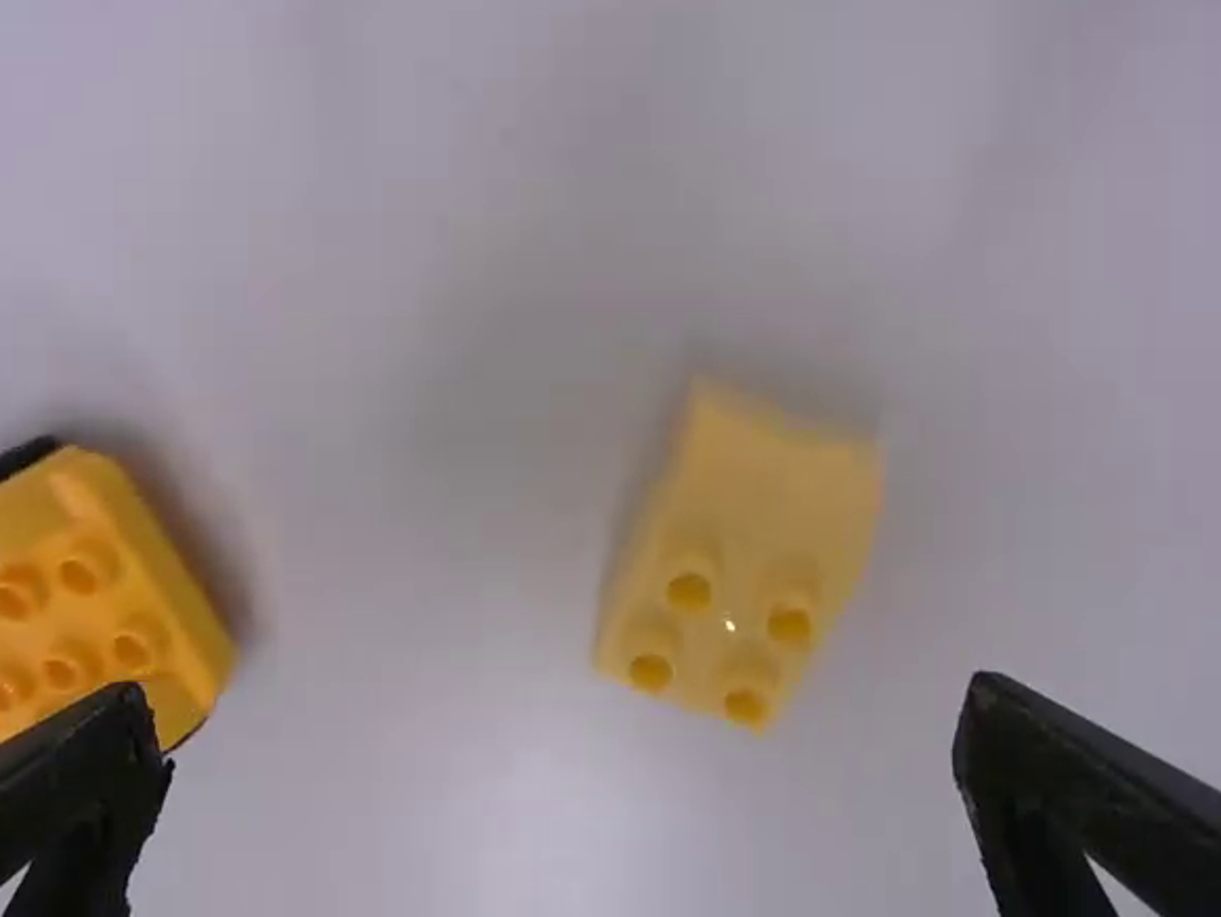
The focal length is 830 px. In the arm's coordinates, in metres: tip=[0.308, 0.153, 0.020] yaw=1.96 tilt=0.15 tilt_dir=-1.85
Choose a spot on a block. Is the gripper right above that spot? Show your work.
Block: pixel (743, 559)
Going straight down, the gripper lands at: (596, 502)
Error right in the image ≈ 0.024 m
Error up in the image ≈ 0.001 m
Image right, in the arm's axes = (cos(yaw), sin(yaw)) = (cos(1.96), sin(1.96)) = (-0.379, 0.925)
Image up, in the arm's axes = (-sin(yaw), cos(yaw)) = (-0.925, -0.379)
Move = error right × image right + error up × image up = 0.024 × (-0.379, 0.925) + 0.001 × (-0.925, -0.379) = (-0.010, 0.022) m
New position = tip + move = (0.308, 0.153) + (-0.010, 0.022) = (0.298, 0.175) m
Length of the move = √((-0.010)² + 0.022²) = 0.024 m
Lined up (within 0.02 m)? 0.024 ≥ 0.02, so no
